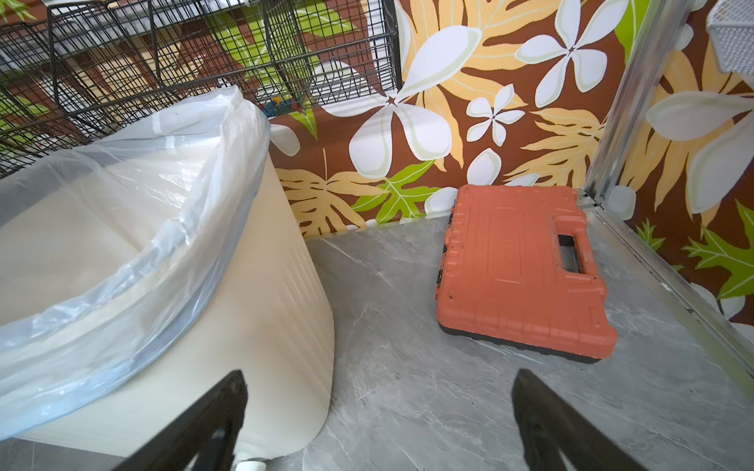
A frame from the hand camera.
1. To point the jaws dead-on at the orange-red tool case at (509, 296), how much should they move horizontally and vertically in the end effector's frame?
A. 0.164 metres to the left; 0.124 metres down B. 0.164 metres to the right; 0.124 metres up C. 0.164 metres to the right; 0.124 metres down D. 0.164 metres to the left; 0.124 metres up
C
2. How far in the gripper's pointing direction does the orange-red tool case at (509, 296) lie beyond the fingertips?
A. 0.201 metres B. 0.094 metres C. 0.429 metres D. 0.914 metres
A
